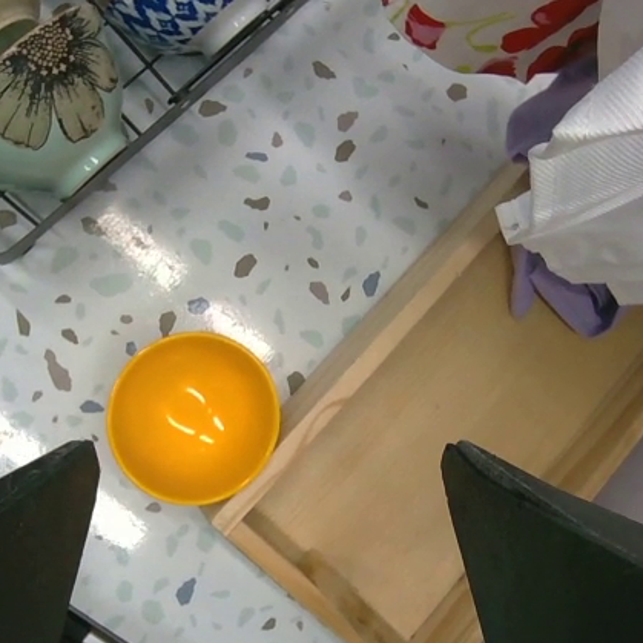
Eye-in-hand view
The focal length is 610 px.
### Jaw opening for the yellow bowl @ column 194, row 410 (m)?
Approx. 0.110 meters

### Which is nearer in depth, the wooden tray @ column 344, row 522 or the rack @ column 163, row 83?
The rack

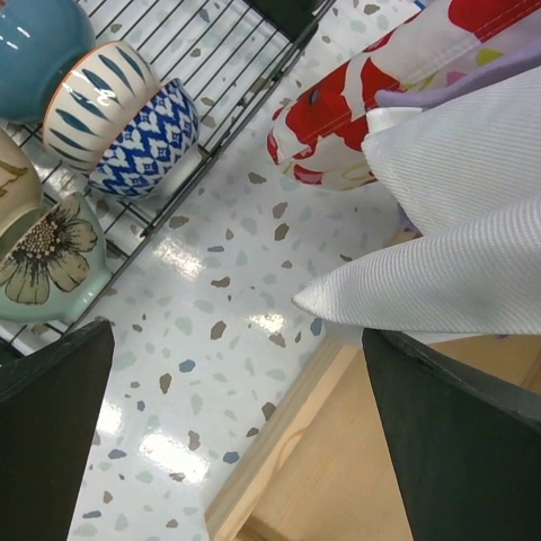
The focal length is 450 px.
### Jaw opening for the blue bowl @ column 154, row 141 (m)?
Approx. 0.044 meters

### Which is nearer in depth, the rack @ column 232, row 50 or the blue bowl @ column 154, row 141?
The blue bowl

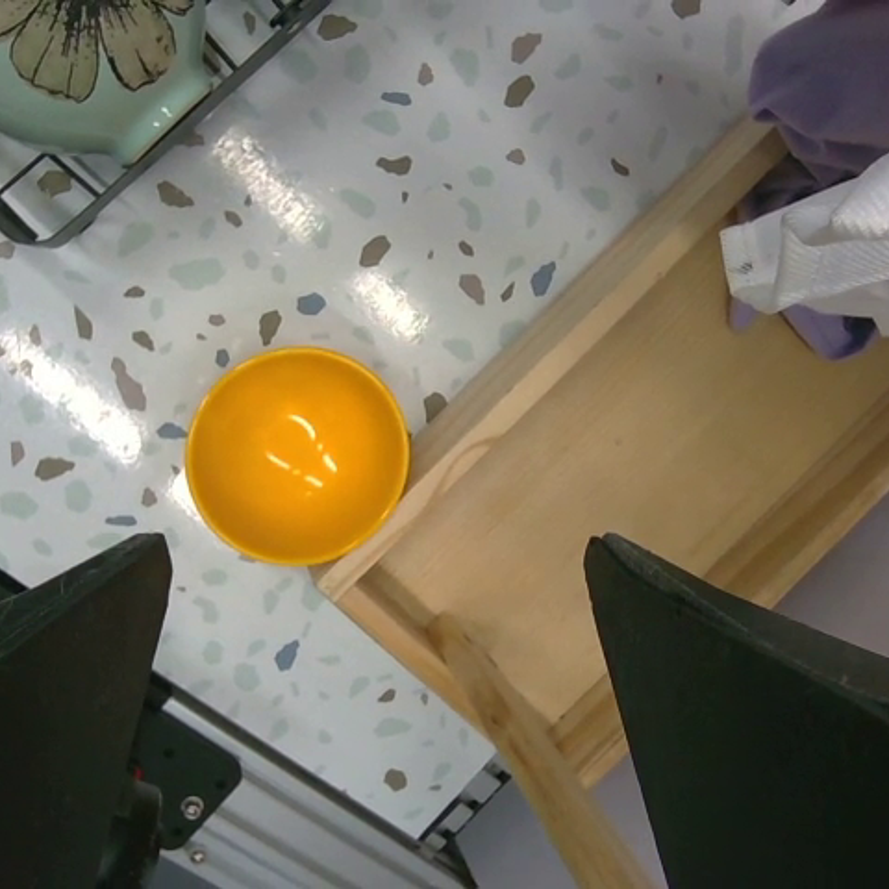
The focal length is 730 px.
### Which is nearer in depth, the yellow bowl @ column 299, row 436 or the wooden tray @ column 676, row 434?
The yellow bowl

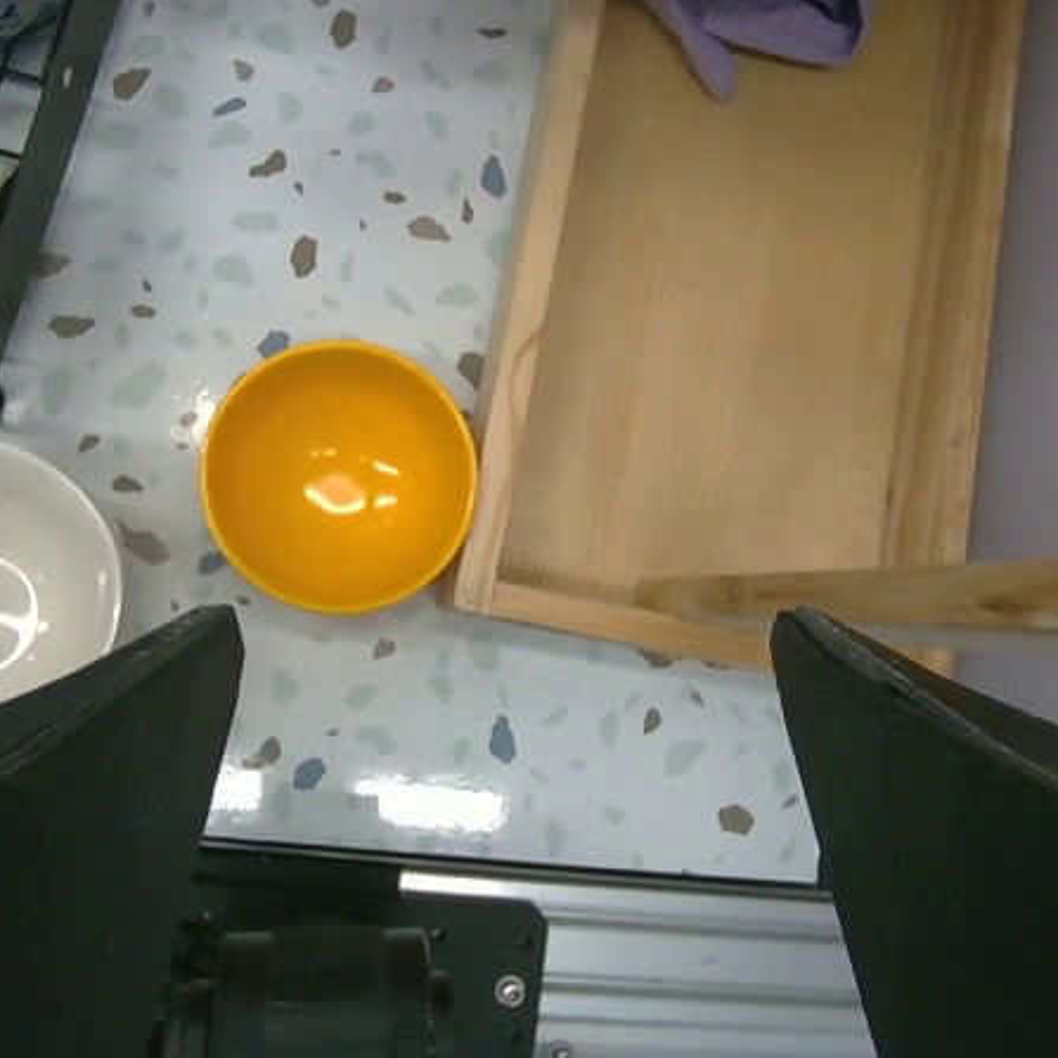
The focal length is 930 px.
### Which is nearer in depth, the wooden tray @ column 737, row 360 or the yellow bowl @ column 337, row 448?
The yellow bowl

